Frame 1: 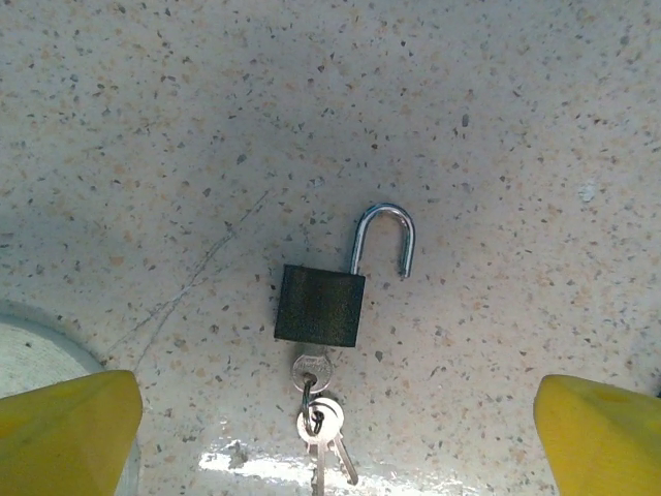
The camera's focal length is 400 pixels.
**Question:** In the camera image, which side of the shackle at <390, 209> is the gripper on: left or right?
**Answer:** Left

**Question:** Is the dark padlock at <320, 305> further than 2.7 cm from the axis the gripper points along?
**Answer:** No

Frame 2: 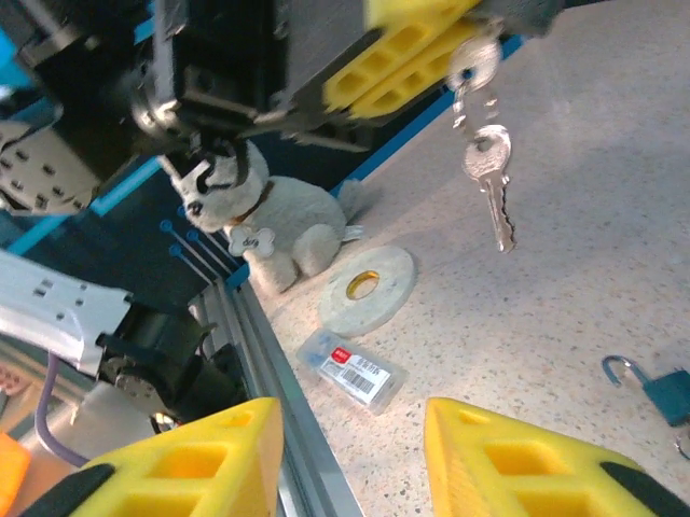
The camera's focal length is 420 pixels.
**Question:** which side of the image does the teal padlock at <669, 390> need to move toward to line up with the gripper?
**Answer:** Left

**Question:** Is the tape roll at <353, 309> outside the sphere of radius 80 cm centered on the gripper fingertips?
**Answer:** No

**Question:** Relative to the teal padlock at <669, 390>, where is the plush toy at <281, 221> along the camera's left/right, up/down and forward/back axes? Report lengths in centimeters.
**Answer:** 25.9 cm to the left, 12.2 cm up and 28.4 cm forward

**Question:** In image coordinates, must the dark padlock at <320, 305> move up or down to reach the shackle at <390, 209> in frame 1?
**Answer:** Up

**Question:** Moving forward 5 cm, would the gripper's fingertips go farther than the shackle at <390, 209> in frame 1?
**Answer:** No

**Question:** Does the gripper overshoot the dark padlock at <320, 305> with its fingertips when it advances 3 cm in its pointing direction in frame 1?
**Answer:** No

